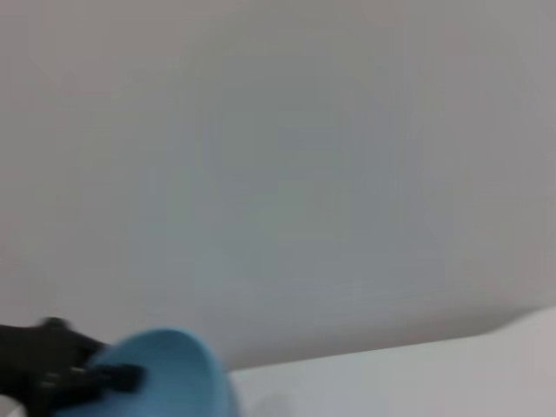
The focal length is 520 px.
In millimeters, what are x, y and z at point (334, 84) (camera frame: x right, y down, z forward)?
(38, -96, 403)

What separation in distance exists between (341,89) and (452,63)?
8.2 cm

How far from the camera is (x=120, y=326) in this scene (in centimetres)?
71.7

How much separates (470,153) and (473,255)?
96mm

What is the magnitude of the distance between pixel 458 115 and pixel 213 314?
388mm

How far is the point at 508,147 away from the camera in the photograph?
1.256ft

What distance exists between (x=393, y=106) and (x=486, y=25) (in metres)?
0.083

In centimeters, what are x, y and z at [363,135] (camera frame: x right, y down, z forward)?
(6.3, -5.9, 41.8)

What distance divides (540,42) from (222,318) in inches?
17.76

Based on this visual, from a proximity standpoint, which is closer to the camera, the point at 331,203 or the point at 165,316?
the point at 331,203

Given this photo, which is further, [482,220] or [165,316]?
[165,316]

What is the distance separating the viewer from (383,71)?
15.11 inches

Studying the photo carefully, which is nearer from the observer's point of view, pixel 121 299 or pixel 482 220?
pixel 482 220

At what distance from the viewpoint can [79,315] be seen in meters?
0.737

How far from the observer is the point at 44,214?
667 mm

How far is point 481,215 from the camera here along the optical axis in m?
0.421

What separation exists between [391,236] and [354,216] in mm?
36

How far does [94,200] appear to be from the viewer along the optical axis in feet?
2.033

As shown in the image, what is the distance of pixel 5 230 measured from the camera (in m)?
0.709

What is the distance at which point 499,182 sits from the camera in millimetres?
401

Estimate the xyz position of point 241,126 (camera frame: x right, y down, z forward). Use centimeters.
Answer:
(-3.8, -7.3, 46.0)
